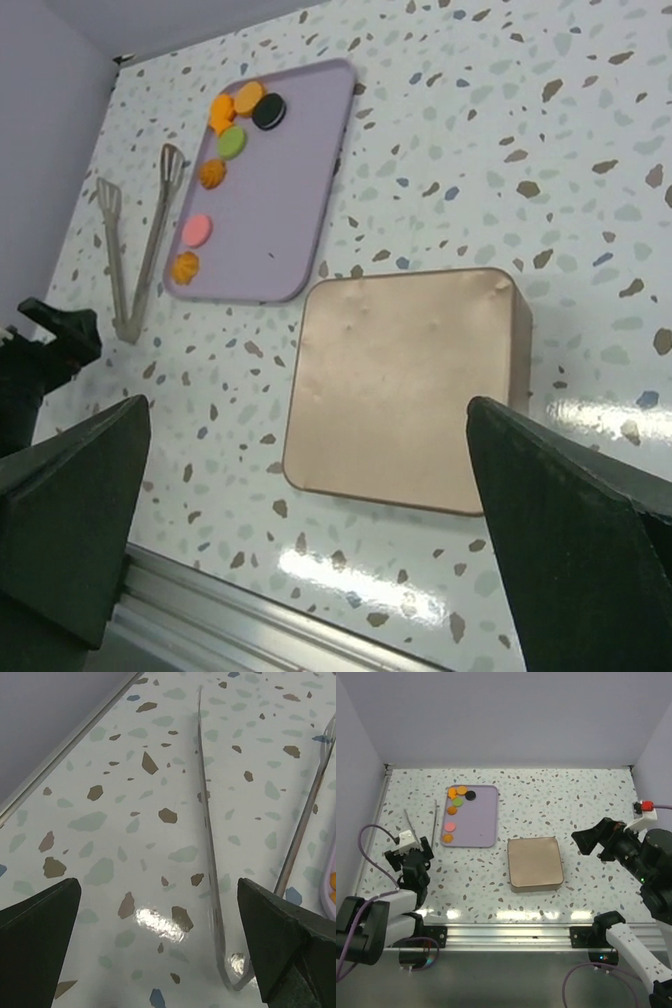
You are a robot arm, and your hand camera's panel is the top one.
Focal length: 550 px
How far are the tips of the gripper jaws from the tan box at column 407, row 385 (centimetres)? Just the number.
28.2
